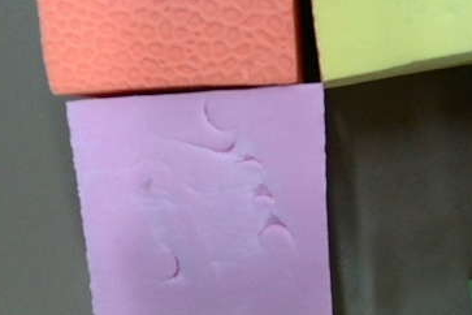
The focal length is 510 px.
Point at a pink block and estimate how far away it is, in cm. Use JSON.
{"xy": [203, 185], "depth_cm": 12.0}
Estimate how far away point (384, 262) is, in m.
0.18
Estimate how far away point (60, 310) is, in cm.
19.8
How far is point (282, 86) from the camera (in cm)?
11.4
